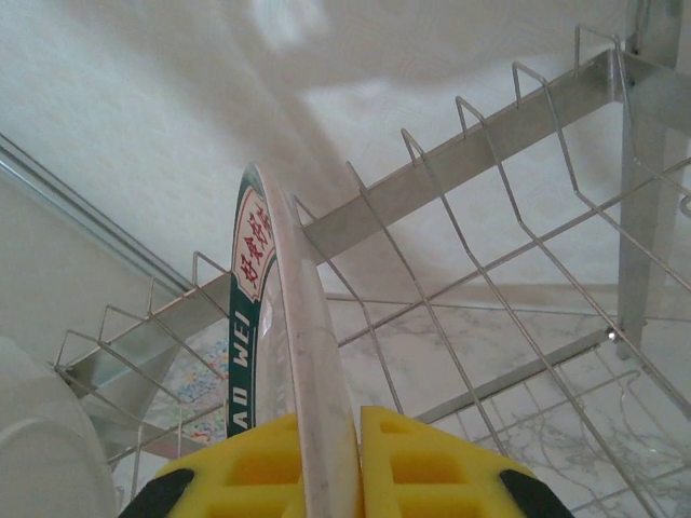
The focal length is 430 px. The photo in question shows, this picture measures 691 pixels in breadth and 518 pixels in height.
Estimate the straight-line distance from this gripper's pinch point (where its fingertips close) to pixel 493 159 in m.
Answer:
0.173

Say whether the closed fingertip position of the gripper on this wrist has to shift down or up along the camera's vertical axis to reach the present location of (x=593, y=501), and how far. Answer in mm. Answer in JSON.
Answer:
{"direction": "down", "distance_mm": 180}

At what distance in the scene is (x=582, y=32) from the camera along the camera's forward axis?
23.6 centimetres

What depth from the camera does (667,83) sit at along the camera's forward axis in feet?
0.612

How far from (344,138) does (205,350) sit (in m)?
0.527

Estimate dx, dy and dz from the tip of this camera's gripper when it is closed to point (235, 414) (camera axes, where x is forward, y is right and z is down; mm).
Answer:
(107, -52, 36)

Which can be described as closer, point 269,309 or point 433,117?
point 269,309

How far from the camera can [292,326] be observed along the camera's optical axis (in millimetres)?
71

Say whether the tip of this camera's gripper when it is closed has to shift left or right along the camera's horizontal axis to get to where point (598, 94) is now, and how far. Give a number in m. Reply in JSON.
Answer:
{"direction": "right", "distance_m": 0.128}

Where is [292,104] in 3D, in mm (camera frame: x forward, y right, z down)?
(350, -44, -131)

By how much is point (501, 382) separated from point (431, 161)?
310mm

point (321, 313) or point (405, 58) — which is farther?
point (405, 58)

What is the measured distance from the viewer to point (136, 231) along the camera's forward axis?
0.722 m

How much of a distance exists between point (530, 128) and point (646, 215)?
0.420 ft

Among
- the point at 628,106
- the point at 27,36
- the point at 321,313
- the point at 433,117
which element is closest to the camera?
the point at 321,313

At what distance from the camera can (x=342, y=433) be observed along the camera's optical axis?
0.067 metres

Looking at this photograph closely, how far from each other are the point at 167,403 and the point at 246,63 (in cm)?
59.7

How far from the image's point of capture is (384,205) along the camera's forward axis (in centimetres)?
21.5

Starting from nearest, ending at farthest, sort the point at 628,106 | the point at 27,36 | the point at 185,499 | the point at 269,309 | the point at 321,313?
the point at 185,499 < the point at 321,313 < the point at 269,309 < the point at 628,106 < the point at 27,36

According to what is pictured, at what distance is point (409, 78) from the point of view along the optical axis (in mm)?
294

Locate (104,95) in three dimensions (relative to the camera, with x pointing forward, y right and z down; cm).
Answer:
(42.5, -24.3, -16.9)

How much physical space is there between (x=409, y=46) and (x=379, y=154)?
10.6 centimetres

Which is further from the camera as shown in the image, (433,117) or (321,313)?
(433,117)

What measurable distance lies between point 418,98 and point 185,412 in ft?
1.920

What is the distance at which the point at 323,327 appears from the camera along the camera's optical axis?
0.077m

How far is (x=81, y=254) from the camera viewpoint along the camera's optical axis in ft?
2.350

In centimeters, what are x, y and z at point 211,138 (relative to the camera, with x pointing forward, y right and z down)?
(42.8, -13.5, -12.5)
